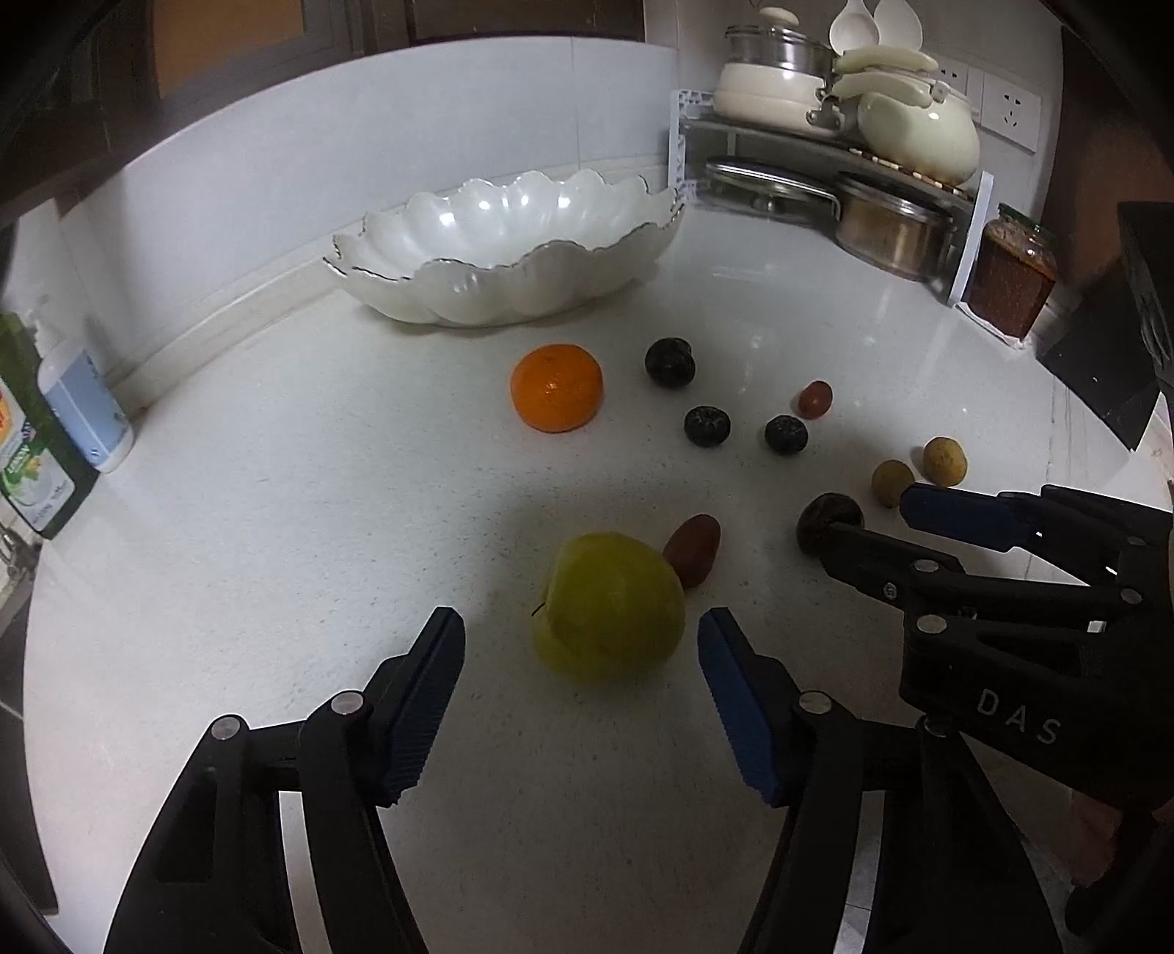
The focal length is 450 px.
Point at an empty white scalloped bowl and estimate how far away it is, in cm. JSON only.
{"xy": [505, 282], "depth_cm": 23.1}
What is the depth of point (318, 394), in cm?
26.2
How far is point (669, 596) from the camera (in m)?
0.122
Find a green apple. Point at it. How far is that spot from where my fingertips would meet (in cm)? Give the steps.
Where the fingertips would meet: at (581, 616), depth: about 13.1 cm
Green apple: at (609, 608), depth: about 11.5 cm
Forward = object depth - fingertip depth = 11.5 - 13.1 = -1.6 cm
Right of the fingertips: about 0.7 cm
Down from the fingertips: about -0.6 cm
Total distance = sqrt(forward^2 + right^2 + down^2) = sqrt((-1.6)^2 + 0.7^2 + (-0.6)^2) = 1.8 cm
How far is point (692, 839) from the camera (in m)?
0.107
